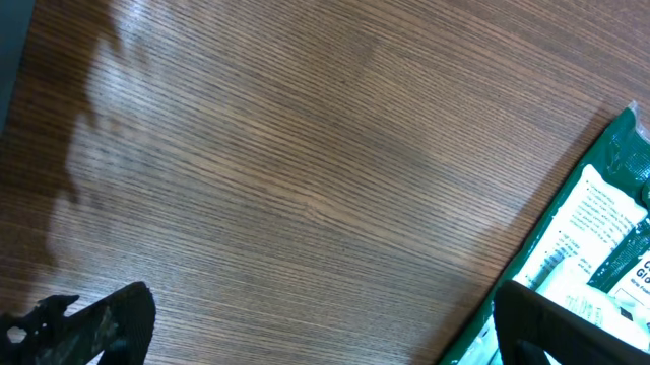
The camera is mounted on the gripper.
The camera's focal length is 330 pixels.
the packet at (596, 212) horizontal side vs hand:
right
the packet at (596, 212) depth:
8 inches
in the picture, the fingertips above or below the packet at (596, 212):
below
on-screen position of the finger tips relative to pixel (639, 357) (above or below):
above
